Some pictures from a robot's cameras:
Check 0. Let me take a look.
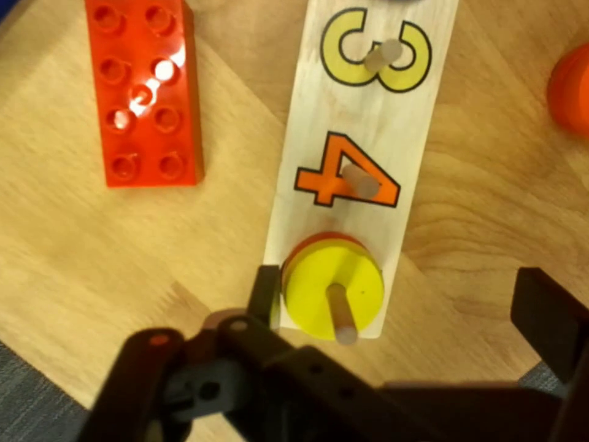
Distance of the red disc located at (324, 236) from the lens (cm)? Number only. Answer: 17.7
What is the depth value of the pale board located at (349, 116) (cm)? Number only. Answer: 17.5
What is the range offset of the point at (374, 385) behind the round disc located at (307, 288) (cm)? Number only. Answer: 3.6
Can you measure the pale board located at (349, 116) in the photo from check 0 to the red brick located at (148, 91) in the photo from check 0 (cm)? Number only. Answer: 7.4
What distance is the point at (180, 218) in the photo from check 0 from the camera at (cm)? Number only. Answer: 18.5
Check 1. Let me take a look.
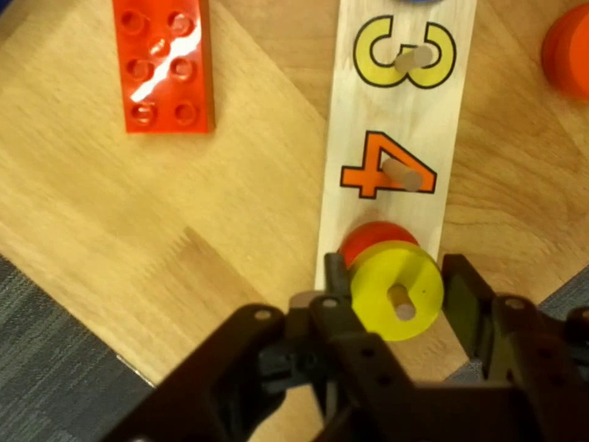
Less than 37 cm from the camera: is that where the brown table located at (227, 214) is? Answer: yes
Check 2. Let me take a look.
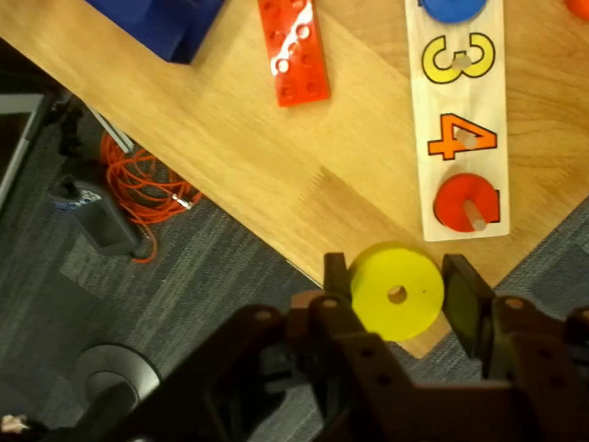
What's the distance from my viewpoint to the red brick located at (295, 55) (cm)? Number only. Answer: 26.9
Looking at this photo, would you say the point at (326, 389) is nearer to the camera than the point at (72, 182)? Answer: yes
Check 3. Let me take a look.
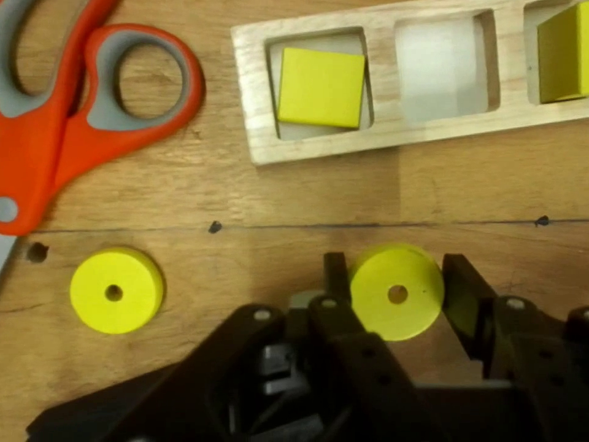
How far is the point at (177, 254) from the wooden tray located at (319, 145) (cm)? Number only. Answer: 7.7
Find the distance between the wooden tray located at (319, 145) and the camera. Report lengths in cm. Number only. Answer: 17.8
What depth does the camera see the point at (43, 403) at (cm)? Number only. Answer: 20.7
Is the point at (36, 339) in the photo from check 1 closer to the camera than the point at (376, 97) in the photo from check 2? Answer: no
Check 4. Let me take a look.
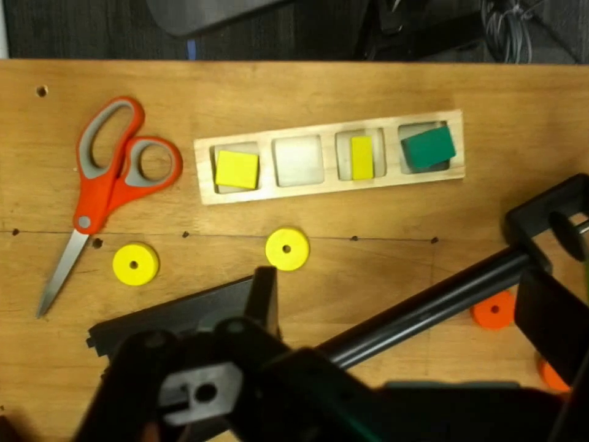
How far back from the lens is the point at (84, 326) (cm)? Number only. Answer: 40.5
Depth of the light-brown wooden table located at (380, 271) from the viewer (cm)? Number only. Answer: 38.2
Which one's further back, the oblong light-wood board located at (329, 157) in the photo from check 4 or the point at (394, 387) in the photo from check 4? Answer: oblong light-wood board located at (329, 157) in the photo from check 4
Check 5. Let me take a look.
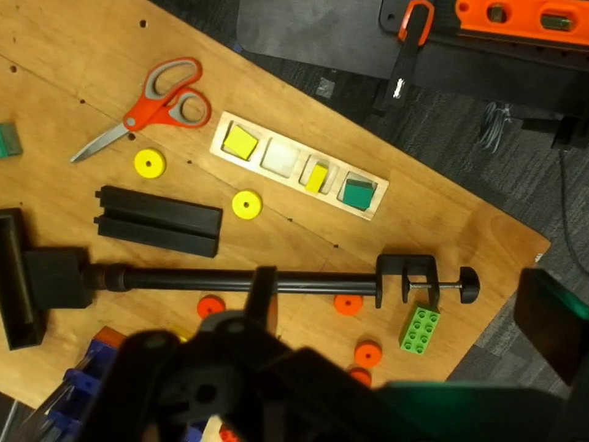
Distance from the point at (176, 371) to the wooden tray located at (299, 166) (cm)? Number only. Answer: 45.0
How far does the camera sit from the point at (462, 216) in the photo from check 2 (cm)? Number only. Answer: 27.8
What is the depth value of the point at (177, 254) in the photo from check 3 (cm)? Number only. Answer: 19.7
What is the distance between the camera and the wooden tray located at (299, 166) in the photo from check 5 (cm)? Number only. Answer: 54.1
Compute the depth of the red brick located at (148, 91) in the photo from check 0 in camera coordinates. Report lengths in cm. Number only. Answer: 15.4
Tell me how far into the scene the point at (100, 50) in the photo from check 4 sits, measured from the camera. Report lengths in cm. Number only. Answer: 122.7
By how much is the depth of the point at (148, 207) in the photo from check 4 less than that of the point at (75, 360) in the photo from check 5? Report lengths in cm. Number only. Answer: 27.0
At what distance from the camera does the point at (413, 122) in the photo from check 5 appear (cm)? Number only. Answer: 136.0
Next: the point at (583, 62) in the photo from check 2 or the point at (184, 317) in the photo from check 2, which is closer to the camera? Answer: point at (583, 62) in the photo from check 2
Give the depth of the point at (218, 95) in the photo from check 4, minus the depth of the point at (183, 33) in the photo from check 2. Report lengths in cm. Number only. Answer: 10.5
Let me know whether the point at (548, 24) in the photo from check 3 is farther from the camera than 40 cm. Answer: no
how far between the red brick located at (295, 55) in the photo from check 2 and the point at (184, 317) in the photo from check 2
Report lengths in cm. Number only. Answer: 127.3
